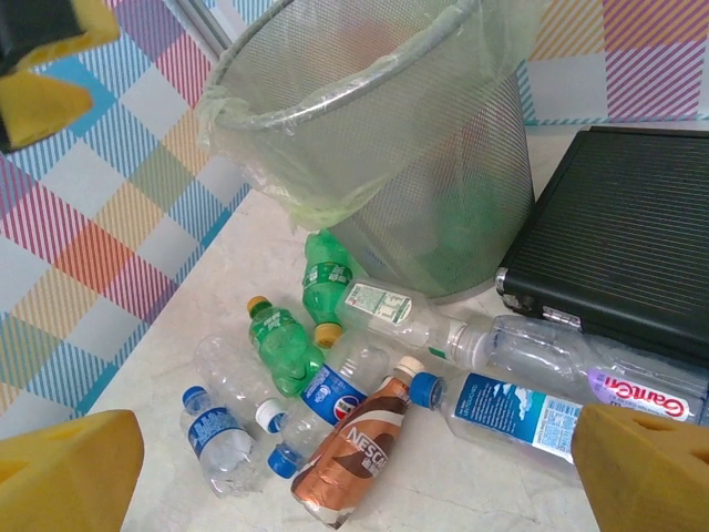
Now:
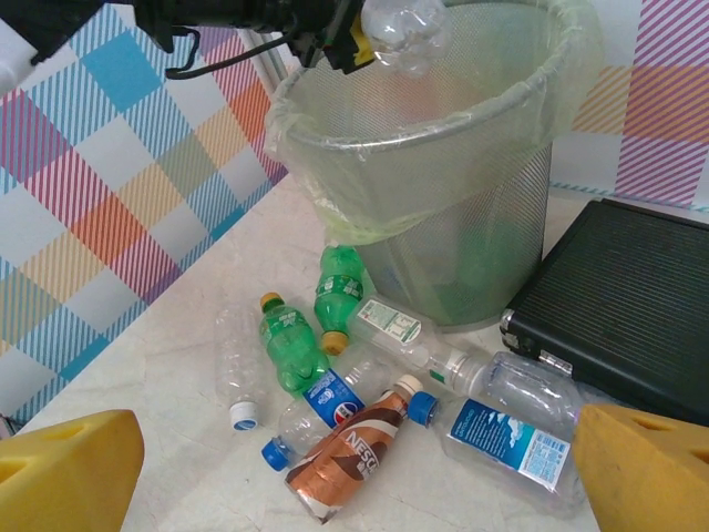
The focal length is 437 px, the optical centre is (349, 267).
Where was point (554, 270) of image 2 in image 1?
[547, 216]
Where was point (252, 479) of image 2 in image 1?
[265, 489]
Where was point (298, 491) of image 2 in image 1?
[303, 499]
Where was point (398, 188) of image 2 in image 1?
[341, 158]
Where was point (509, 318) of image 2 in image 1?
[503, 278]
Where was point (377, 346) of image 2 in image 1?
[369, 331]
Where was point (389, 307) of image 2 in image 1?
[376, 288]
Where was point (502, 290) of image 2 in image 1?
[493, 248]
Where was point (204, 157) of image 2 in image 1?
[178, 167]
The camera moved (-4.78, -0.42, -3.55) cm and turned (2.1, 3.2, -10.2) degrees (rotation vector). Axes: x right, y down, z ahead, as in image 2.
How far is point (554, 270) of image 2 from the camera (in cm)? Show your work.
Match in image 1: (547, 216)
Lens distortion: small
With the camera's turn undone = (547, 216) rotated by (-2.1, -3.2, 10.2) degrees = (522, 266)
Disparity in x = 522 − 554 = -32 px
Pixels from centre = 522 − 349 = 173 px
Depth = (focal length × move right − pixels from centre × move ahead) ÷ disparity = (437 × (-4.78) − 173 × (-3.55)) ÷ (-32) = (-2088.86 − (-614.15)) ÷ (-32) = -1474.71 ÷ (-32) = 46.1 cm
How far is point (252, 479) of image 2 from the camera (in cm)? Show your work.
Match in image 1: (265, 489)
Lens distortion: small
With the camera's turn undone = (265, 489) rotated by (-2.1, -3.2, 10.2) degrees = (197, 492)
Disparity in x = 197 − 252 = -55 px
Pixels from centre = 197 − 349 = -152 px
Depth = (focal length × move right − pixels from centre × move ahead) ÷ disparity = (437 × (-4.78) − (-152) × (-3.55)) ÷ (-55) = (-2088.86 − 539.6) ÷ (-55) = -2628.46 ÷ (-55) = 47.8 cm
